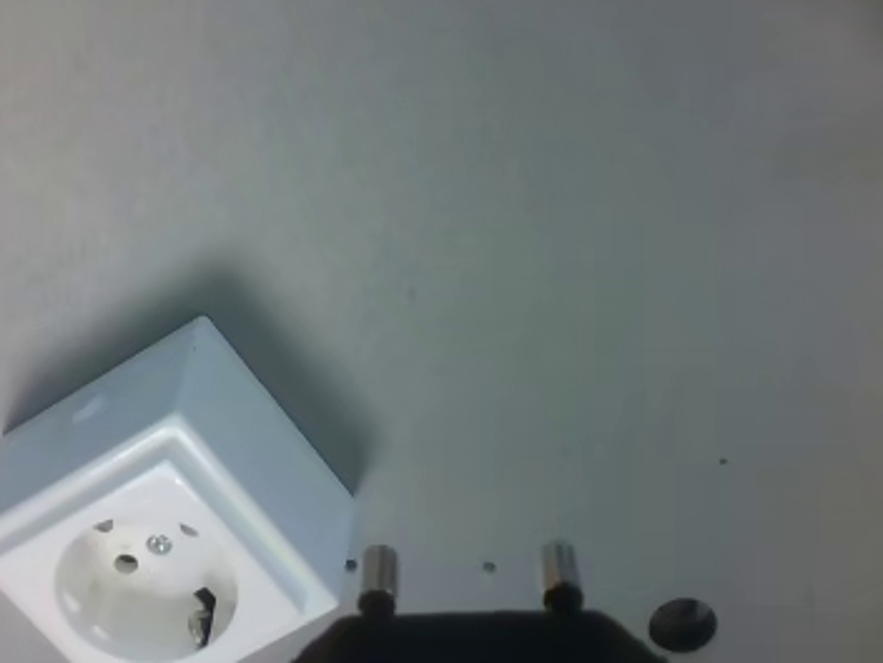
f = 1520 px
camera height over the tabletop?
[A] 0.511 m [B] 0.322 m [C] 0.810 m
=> B
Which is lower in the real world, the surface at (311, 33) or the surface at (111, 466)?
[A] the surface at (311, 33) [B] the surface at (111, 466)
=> A
